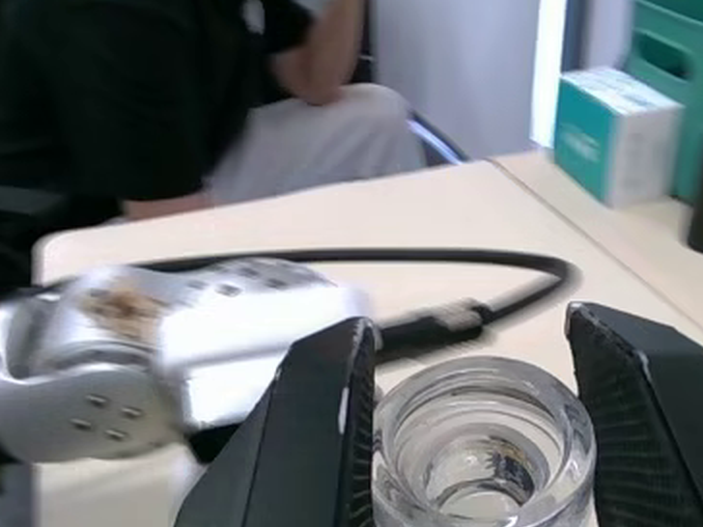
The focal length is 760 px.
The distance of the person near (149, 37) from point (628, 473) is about 91.2 centimeters.
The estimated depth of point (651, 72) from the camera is 60.3 centimeters.
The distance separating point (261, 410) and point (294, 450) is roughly 0.8 centimeters.
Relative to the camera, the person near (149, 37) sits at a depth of 90.2 centimeters.
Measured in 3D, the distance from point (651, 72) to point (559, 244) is 17.0 centimeters.
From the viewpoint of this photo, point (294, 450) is 6.8 centimeters away.
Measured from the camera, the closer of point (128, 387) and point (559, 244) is point (128, 387).
